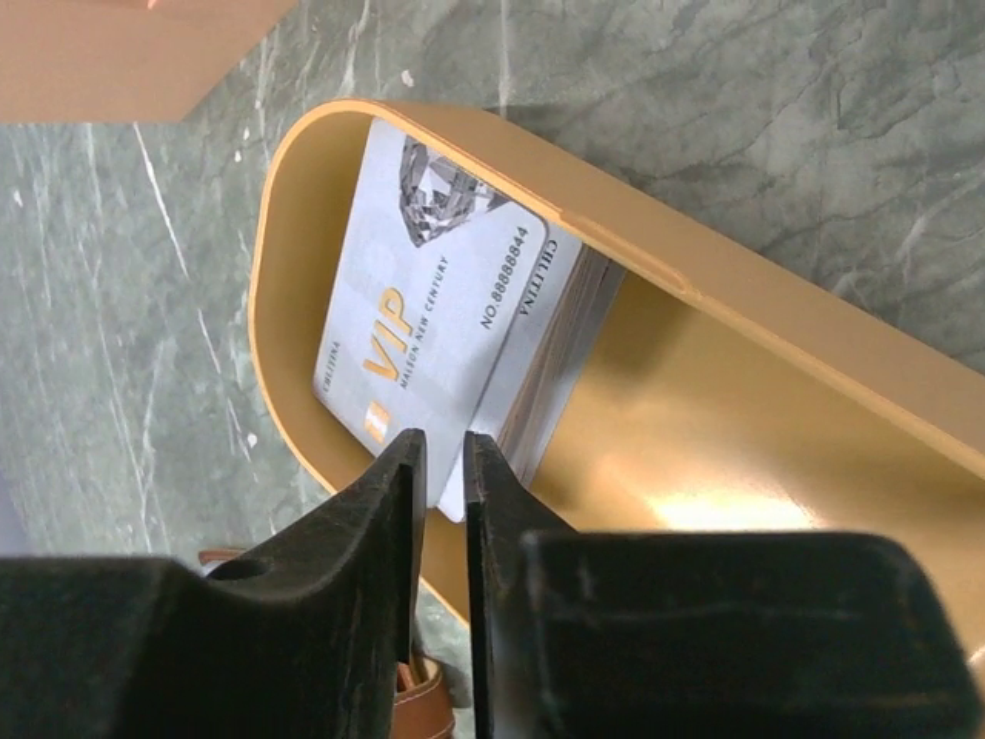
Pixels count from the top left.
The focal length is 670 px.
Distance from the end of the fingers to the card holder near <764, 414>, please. 6.9 centimeters
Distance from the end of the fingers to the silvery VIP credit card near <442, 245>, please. 4.6 centimeters
